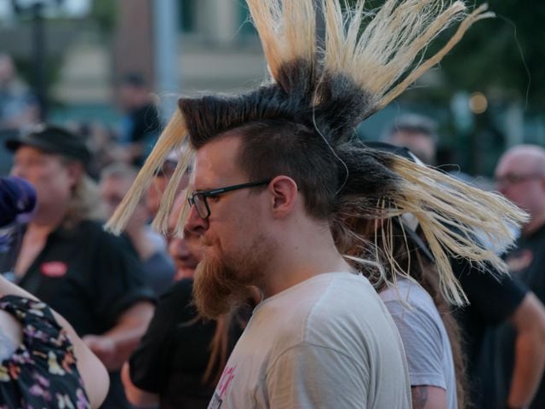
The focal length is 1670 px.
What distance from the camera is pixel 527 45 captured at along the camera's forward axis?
21.3m

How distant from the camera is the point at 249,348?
141 inches

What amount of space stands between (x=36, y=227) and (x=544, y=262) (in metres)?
2.58

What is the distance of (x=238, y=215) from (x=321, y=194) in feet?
0.65

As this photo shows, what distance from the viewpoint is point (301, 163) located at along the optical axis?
3.75m

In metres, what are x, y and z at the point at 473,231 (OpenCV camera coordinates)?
(0.50, 0.07, 4.17)

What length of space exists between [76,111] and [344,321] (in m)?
36.4

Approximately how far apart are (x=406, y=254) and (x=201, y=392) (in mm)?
1502

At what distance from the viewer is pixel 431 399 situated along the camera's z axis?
173 inches

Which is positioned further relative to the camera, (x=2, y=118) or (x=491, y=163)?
(x=491, y=163)

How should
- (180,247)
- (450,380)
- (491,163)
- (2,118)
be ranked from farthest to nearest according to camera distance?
(491,163)
(2,118)
(180,247)
(450,380)

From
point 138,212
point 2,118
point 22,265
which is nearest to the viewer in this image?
point 22,265

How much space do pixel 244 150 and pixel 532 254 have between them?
523 centimetres

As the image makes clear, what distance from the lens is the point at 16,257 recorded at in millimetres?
7962

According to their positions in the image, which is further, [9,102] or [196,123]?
[9,102]

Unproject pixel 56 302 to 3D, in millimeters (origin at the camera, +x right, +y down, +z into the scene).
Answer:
(-977, 445, 7532)

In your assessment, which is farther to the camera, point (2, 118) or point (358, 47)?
point (2, 118)

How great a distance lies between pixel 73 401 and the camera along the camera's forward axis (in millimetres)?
4116

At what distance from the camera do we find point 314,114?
3.89 metres

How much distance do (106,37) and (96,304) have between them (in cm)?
3277

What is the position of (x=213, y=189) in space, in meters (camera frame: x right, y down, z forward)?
(-0.13, -0.03, 3.76)

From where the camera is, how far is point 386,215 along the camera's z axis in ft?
13.4

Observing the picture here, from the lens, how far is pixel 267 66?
413cm
